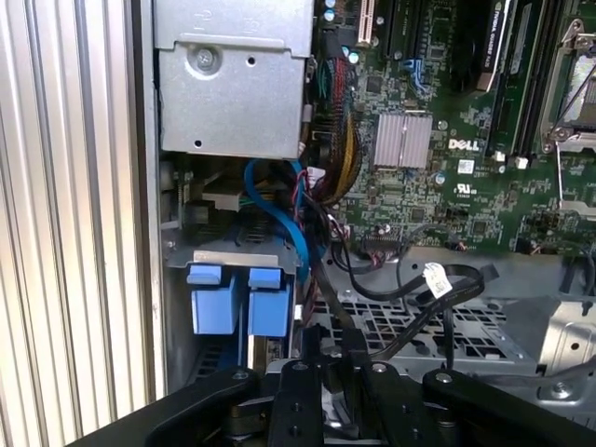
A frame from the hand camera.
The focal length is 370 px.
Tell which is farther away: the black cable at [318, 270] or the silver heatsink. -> The more distant is the silver heatsink.
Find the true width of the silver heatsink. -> Something like 4.2 centimetres.
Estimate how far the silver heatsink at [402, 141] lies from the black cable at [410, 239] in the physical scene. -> Straight line: 8.8 centimetres.
